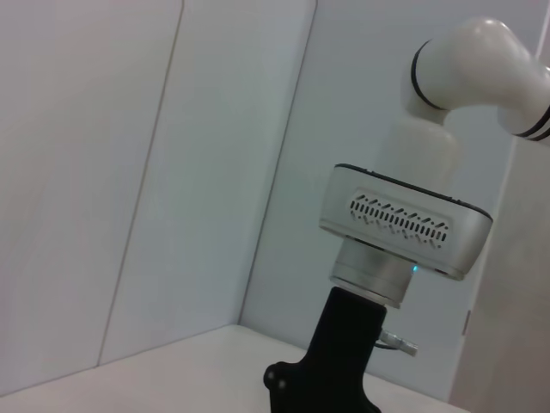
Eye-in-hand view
The camera is separated from the point at [82, 191] by 54.1 cm.
The point at [538, 339] and the point at [254, 324] sit about 123.5 cm from each other.
Compared with the point at [39, 182], the point at [538, 339] is farther from the lens by 127.7 cm.
The point at [262, 206] is at a depth of 97.0 cm.
The depth of the point at [225, 71] is 74.2 cm.
The distance between the lens and the point at [254, 324] is 97.6 cm.
The photo places the point at [374, 82] at a depth of 92.2 cm.
